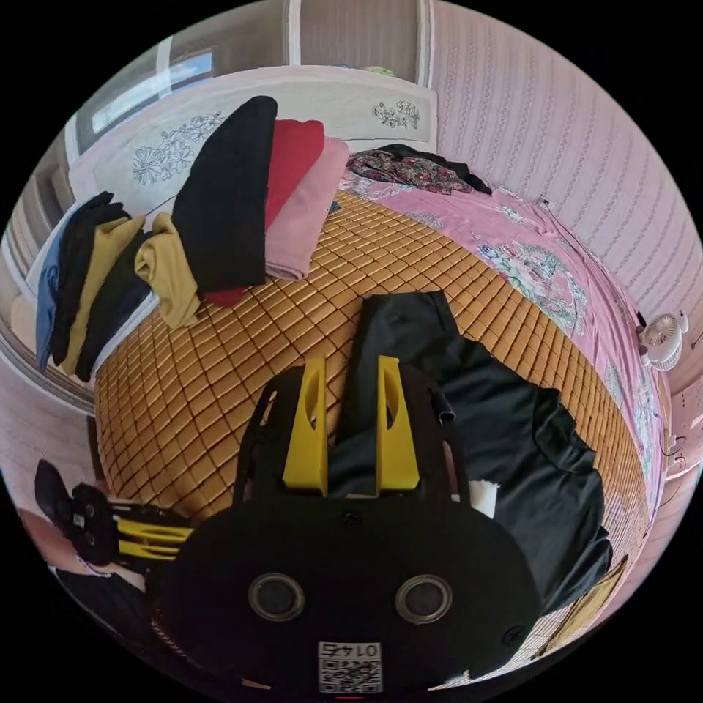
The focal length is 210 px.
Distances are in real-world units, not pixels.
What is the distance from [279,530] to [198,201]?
0.350 meters

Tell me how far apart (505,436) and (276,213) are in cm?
40.2

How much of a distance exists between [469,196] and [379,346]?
2.375 ft

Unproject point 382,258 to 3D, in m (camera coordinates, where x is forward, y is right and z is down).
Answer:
(0.312, 0.048, -0.163)

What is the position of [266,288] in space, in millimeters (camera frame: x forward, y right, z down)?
(280, -130, -102)

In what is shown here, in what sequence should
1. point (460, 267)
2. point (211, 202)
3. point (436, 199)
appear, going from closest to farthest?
point (211, 202)
point (460, 267)
point (436, 199)

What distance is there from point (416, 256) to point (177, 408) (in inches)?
16.50

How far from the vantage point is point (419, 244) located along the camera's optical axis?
337 mm

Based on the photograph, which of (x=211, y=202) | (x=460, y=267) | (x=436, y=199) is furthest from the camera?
(x=436, y=199)

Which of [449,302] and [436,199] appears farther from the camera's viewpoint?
[436,199]

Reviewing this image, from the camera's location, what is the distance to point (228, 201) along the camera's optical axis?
18.8 centimetres

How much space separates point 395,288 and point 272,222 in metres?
0.196

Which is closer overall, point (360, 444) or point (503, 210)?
point (360, 444)

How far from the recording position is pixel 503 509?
15.1 cm

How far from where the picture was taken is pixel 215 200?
184 millimetres

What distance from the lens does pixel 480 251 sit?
1.146 feet

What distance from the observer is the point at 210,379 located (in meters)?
0.213

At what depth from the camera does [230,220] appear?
0.646ft

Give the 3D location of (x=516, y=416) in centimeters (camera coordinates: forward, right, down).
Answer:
(19.3, 19.4, 6.9)

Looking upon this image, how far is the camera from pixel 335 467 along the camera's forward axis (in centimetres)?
17.6

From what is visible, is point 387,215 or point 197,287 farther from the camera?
point 387,215

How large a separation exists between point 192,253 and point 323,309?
0.633ft

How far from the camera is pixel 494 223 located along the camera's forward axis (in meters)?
0.436
